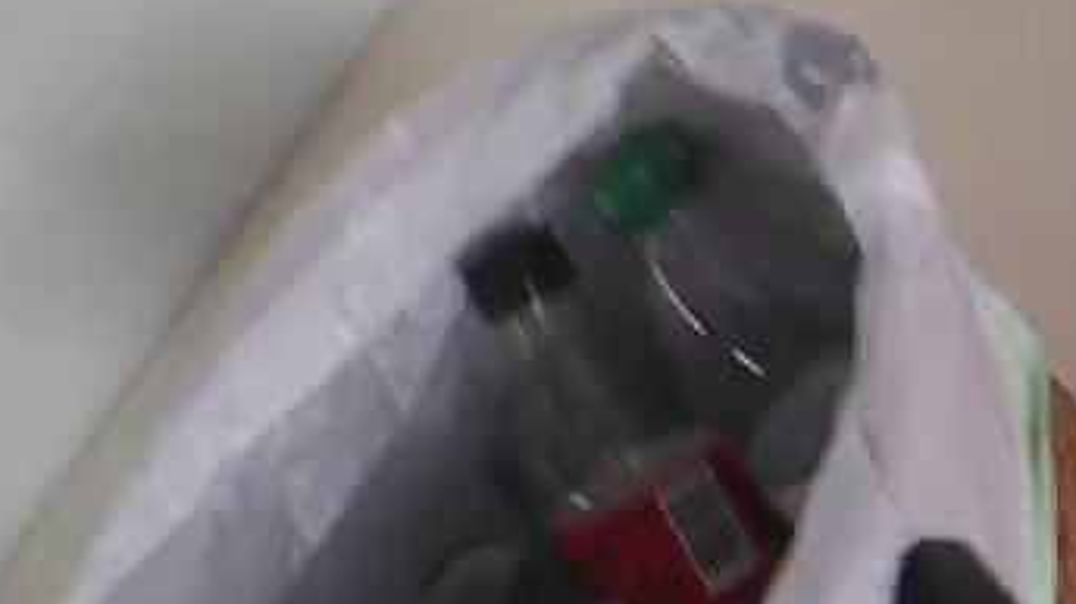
The estimated width of the green cap is 23 mm.
Measured end to end, the green cap is approximately 34 mm.
Straight-line distance, the bottle at (661, 521) to the green cap at (652, 170): 103 mm.
Judging by eye, the bottle at (661, 521) is 445 mm from the camera.
